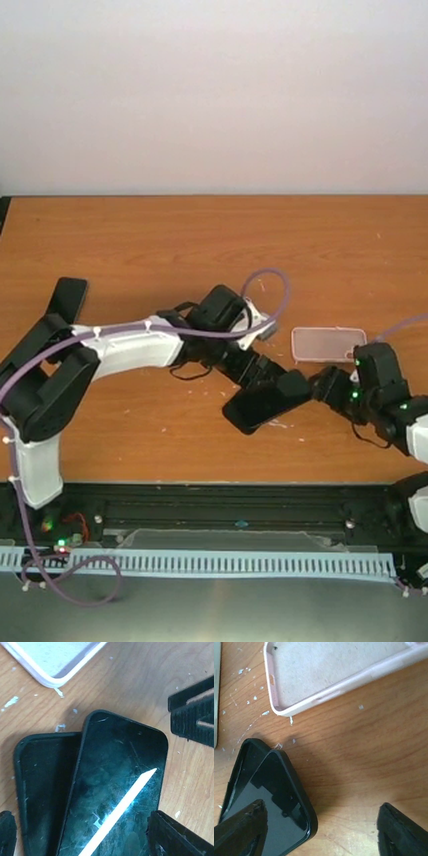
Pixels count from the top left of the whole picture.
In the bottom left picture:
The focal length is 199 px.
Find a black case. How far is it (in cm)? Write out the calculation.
Location: (42, 796)
Opposite edges: (23, 852), (50, 733)
Apparent span = sqrt((50 - 23)^2 + (852 - 733)^2) = 122 px
Actual span ≈ 7.7 cm
Distance = focal length * actual span / apparent span = 199 * 7.7 / 122 = 12.6 cm
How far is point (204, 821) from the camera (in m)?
0.210
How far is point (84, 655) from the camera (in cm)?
15.6
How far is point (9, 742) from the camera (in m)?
0.129
